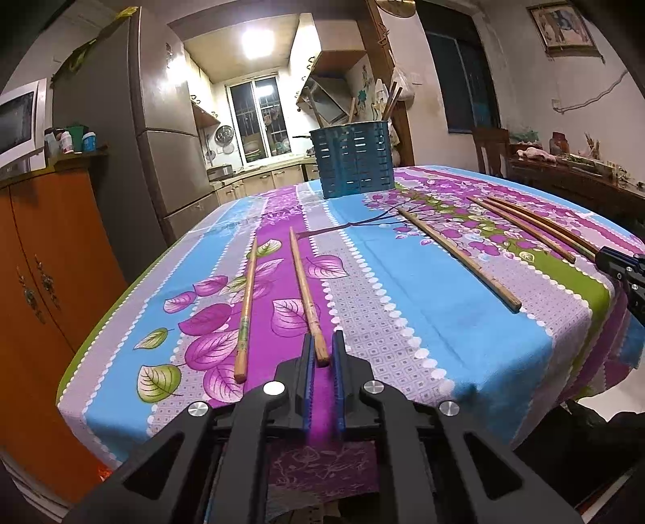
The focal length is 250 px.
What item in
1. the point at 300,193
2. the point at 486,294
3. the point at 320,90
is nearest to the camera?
the point at 486,294

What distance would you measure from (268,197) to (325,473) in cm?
66.6

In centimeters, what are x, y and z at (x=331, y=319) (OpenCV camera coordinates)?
(0.6, 2.9, 15.6)

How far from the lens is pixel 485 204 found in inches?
11.75

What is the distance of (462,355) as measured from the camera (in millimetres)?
107

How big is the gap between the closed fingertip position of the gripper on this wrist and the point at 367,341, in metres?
0.03

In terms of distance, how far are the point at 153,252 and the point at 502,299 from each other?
3.425ft

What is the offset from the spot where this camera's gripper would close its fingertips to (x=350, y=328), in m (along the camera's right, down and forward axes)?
(0.018, -0.003, 0.015)

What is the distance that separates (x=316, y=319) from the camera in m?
0.16

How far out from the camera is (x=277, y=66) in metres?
2.63

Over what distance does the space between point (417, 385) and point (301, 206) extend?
0.41m

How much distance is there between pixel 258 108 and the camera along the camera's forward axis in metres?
3.01

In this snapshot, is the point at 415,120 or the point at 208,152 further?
the point at 208,152

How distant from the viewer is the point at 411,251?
0.711 feet

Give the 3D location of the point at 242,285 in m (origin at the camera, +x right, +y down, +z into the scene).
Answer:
(-0.073, 0.010, 0.219)

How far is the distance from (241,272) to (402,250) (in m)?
0.16

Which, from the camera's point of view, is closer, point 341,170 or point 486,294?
point 486,294

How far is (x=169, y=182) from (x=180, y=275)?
0.76m

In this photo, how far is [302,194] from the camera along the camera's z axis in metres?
0.59

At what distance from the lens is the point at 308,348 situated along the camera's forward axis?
11.1 centimetres

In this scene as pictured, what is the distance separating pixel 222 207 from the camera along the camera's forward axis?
71.6 centimetres

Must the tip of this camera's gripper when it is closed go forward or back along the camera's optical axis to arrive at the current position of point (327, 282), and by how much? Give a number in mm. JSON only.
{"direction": "forward", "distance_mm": 67}

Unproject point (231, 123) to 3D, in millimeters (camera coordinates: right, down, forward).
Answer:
(-1318, -2190, 2953)

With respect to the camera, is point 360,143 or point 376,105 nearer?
point 360,143

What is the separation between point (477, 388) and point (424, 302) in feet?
0.23

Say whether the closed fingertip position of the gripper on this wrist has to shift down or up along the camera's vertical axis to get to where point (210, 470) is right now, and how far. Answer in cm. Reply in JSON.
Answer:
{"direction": "down", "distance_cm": 1.7}

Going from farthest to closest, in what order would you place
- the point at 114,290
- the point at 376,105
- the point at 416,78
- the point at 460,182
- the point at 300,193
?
the point at 376,105 > the point at 416,78 > the point at 114,290 > the point at 300,193 > the point at 460,182
